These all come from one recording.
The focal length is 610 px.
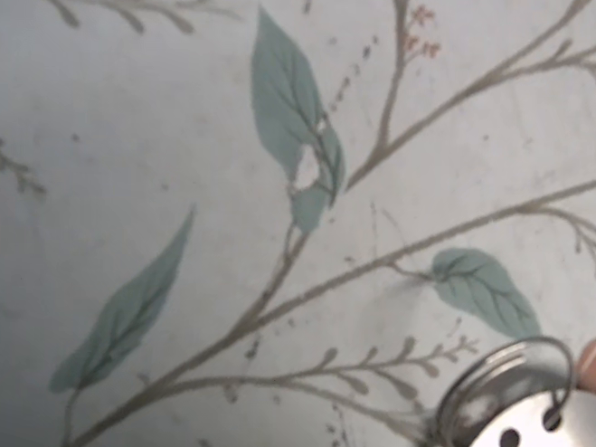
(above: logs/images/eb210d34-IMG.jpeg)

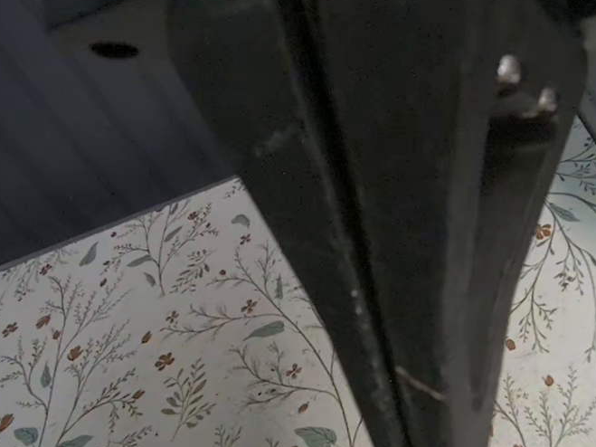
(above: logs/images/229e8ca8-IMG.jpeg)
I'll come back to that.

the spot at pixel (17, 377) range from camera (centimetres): 58.0
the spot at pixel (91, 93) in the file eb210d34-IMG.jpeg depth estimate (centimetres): 9.0
